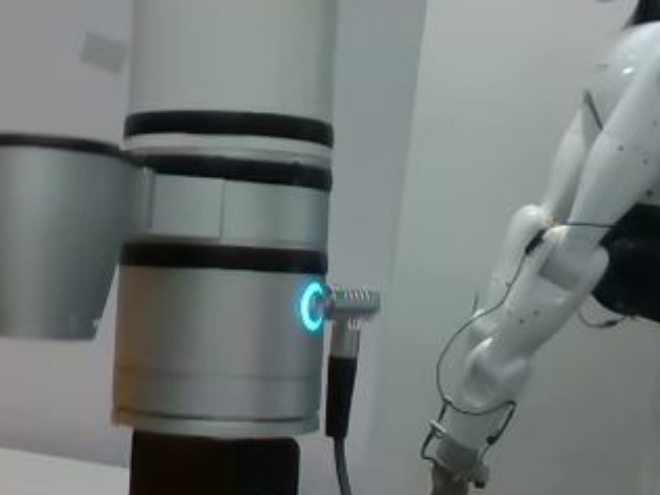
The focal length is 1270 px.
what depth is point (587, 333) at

2686 mm.

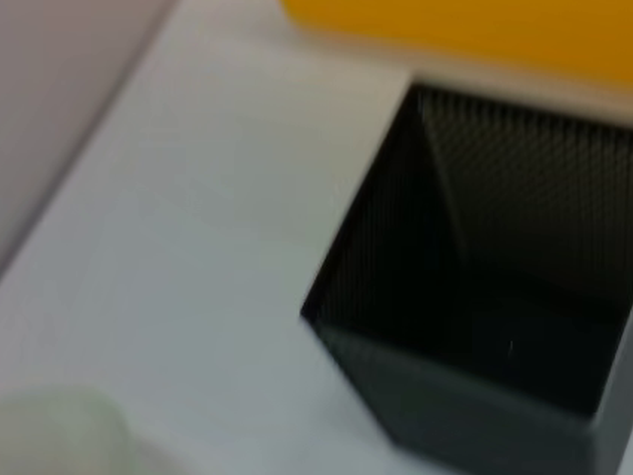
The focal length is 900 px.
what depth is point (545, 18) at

330 mm.

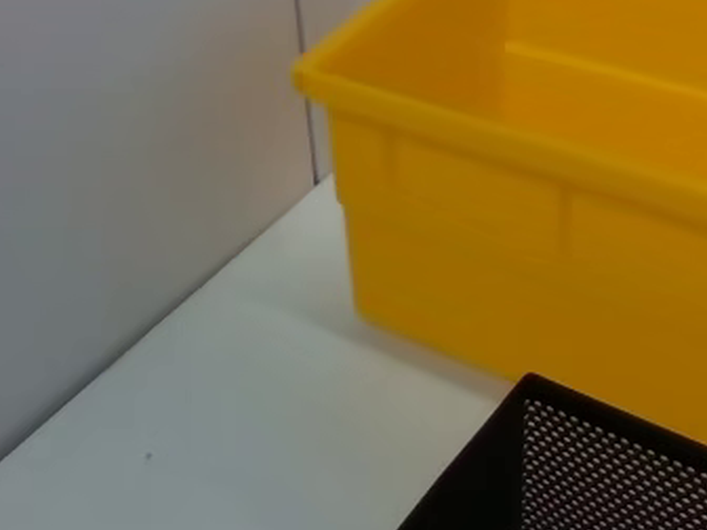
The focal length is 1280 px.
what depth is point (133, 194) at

471 mm.

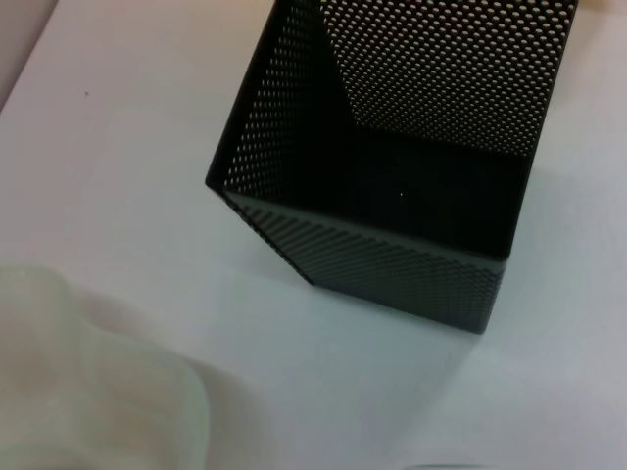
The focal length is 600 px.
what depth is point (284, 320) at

243 mm.

